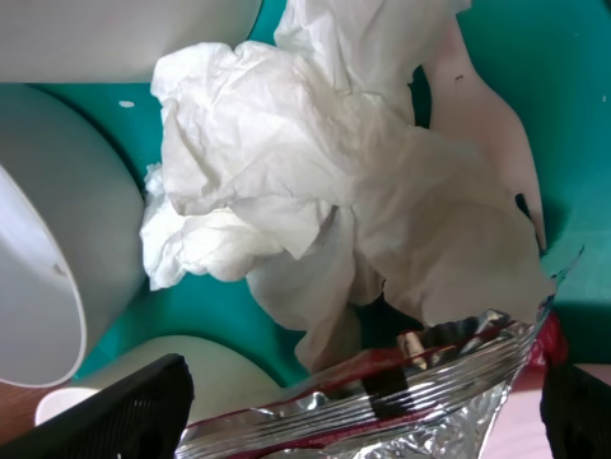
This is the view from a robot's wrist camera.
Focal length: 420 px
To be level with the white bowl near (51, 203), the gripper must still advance 3.7 centimeters.
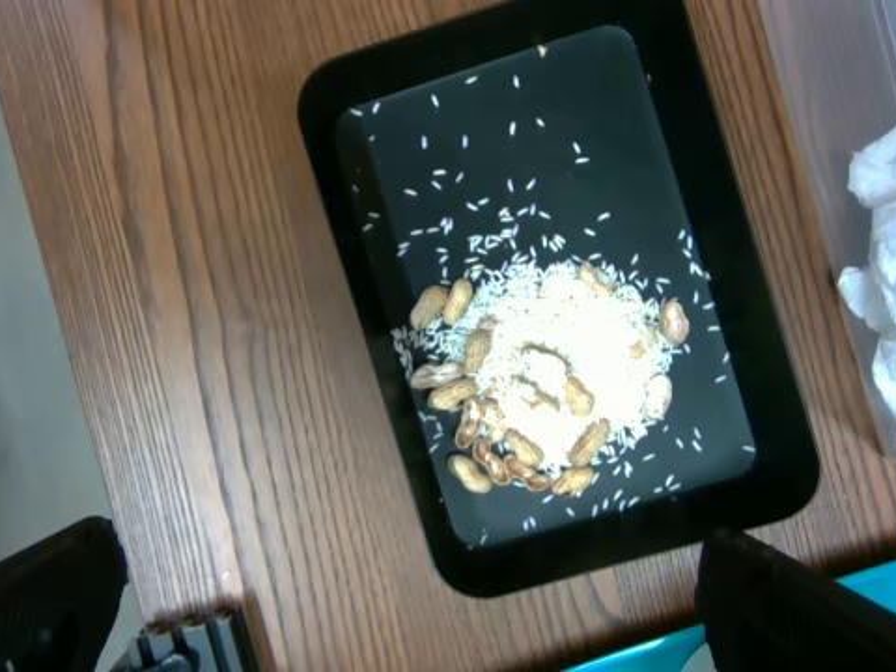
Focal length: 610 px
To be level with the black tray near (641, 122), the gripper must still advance 26.2 centimeters.
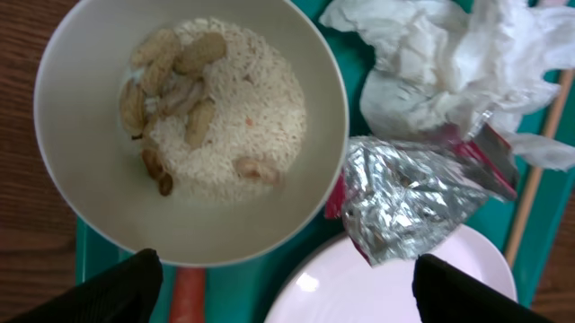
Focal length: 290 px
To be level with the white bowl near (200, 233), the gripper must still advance 4.5 centimeters.
